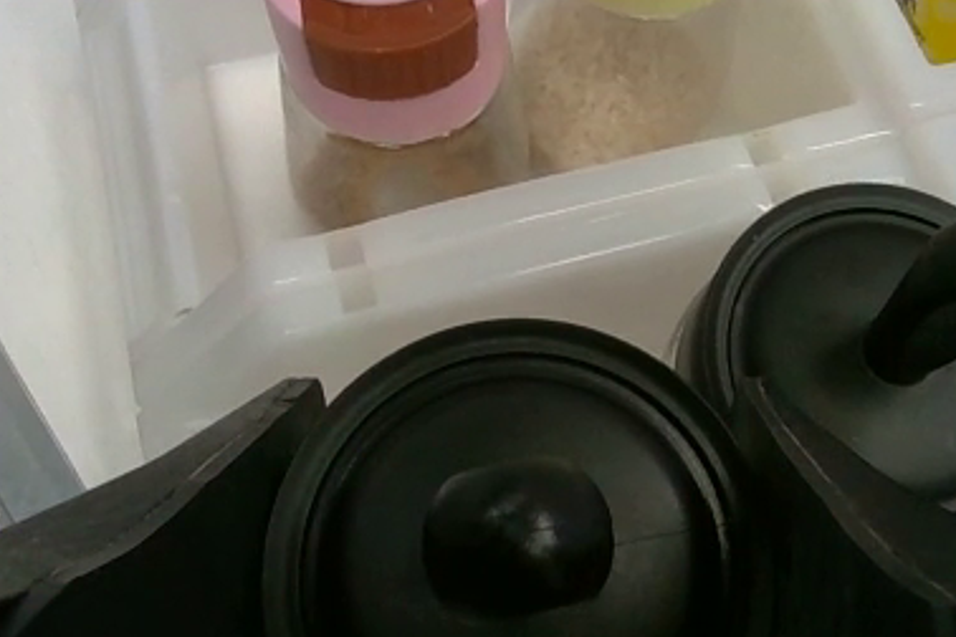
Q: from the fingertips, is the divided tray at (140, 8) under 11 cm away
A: No.
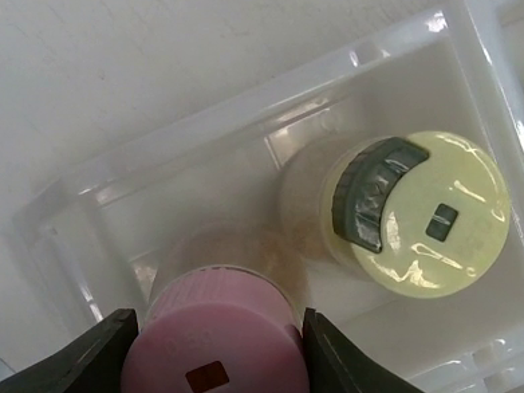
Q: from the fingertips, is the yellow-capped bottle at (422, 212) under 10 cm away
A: Yes.
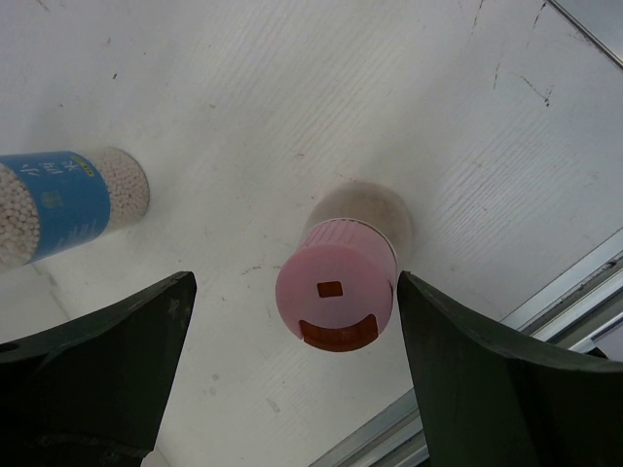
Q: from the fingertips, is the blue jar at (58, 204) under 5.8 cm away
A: No.
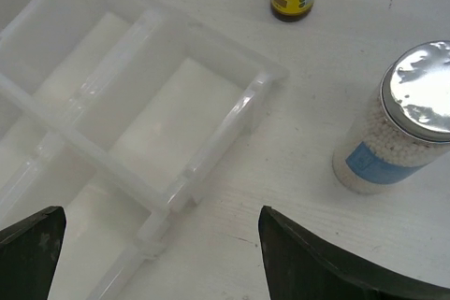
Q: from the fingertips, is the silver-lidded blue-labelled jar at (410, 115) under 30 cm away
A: Yes.
